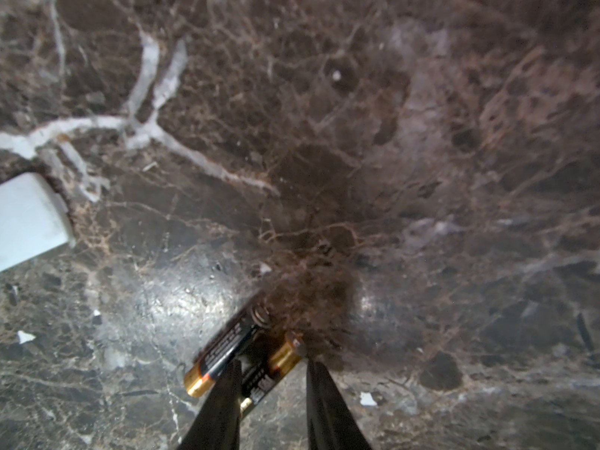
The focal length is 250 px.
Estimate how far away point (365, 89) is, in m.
0.07
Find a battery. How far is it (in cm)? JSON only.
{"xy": [251, 321], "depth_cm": 8.5}
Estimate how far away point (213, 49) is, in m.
0.07
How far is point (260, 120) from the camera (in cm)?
7.9
